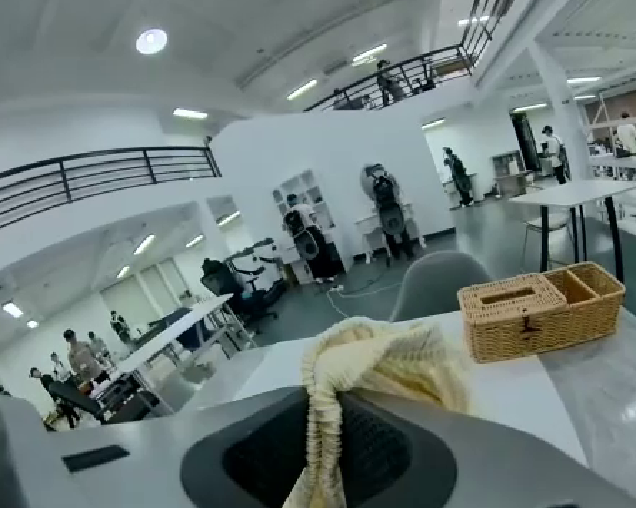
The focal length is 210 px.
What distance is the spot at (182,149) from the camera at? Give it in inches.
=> Its depth is about 158.2 inches.
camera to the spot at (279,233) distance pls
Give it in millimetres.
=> It's about 4379 millimetres away.
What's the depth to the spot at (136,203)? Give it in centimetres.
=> Looks like 289.9 centimetres.
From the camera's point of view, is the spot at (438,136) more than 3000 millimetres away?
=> Yep
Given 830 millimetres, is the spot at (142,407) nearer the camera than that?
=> Nope
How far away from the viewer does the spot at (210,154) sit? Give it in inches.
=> That's 179.5 inches.
